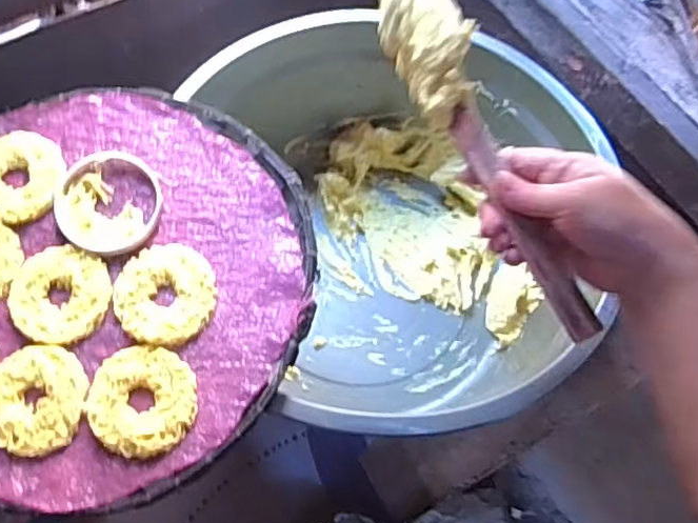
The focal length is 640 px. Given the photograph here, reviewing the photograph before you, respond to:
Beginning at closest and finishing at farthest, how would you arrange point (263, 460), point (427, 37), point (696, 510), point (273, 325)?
point (696, 510)
point (427, 37)
point (273, 325)
point (263, 460)

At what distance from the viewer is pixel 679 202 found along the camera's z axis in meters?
0.613

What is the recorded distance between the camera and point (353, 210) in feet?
2.414

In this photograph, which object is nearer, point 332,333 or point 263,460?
point 263,460

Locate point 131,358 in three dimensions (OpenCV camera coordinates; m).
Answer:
(-0.164, 0.073, 0.461)

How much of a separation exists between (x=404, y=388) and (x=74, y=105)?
0.416m

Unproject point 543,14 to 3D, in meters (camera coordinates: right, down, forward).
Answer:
(0.186, -0.239, 0.666)

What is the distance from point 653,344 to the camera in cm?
39.5

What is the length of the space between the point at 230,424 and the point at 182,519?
209 mm

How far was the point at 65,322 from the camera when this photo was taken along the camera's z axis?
0.473 m

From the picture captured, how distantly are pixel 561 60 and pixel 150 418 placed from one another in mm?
520

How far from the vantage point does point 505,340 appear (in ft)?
2.198

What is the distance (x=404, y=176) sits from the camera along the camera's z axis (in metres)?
0.775

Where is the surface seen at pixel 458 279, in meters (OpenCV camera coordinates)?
(0.116, 0.021, 0.707)

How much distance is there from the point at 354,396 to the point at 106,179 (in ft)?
1.045

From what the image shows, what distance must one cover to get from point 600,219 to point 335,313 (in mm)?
348

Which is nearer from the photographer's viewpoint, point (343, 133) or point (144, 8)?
point (144, 8)

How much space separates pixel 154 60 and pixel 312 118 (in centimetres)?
18.6

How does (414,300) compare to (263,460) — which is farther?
(414,300)

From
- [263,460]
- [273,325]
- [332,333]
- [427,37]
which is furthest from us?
[332,333]

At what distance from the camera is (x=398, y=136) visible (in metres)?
0.756

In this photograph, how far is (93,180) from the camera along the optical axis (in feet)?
1.718

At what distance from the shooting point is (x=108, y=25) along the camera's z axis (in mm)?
659
